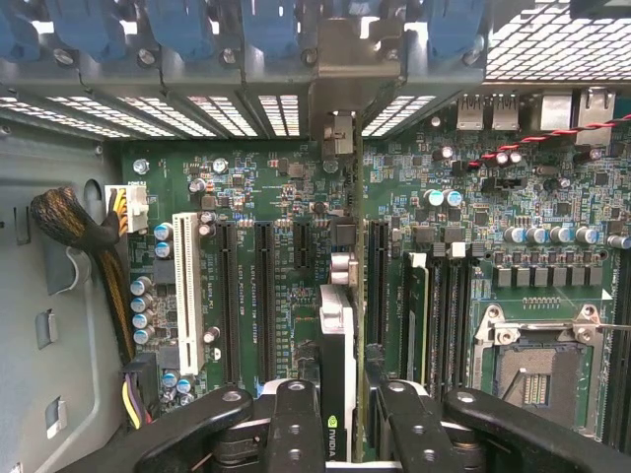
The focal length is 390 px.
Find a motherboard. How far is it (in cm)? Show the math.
Location: (489, 265)
Endpoints: (129, 262), (617, 284)
Span in the image = √((617 − 129)² + (284 − 262)²) = 488 px
Physical span ≈ 27.5 cm
Distance = focal length × physical span ÷ span in the image = 390 × 27.5 ÷ 488 = 22.0 cm
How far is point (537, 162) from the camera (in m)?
0.210
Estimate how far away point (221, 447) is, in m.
0.090
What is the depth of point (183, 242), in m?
0.199
